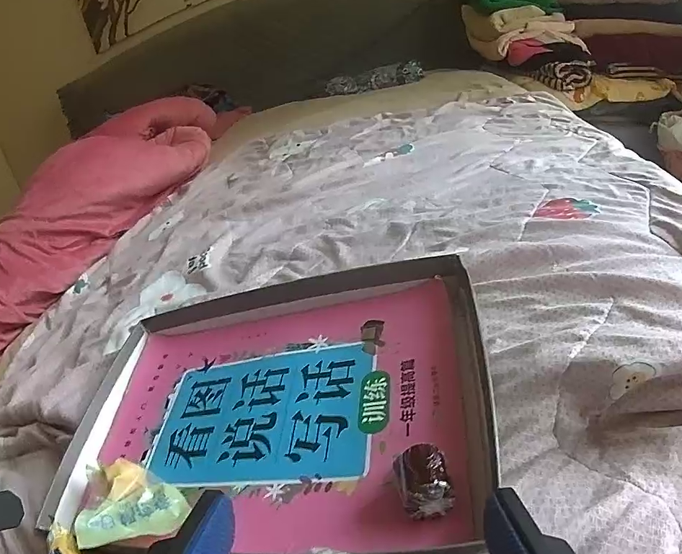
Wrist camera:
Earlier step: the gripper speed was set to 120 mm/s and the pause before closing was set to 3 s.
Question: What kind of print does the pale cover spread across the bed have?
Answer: It has a scattered print that includes flowers and a red strawberry with green leaves.

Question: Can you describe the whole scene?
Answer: A shallow box with a pink and blue Chinese-printed base sits on a bed with a pale printed cover, and small wrapped items lie in it. A bunched-up pink blanket is on the left of the bed. Folded fabrics are stacked at the upper right, and a dark headboard is at the back.

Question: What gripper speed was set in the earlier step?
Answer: The gripper speed was set to 120 mm/s.

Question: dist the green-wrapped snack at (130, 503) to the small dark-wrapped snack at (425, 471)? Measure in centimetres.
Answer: 18.9 centimetres.

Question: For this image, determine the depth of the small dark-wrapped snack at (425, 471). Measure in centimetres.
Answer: 18.9 centimetres.

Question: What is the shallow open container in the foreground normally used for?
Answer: It is normally used for holding small items and keeping them together.

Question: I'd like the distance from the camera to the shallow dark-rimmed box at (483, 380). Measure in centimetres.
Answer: 23.8 centimetres.

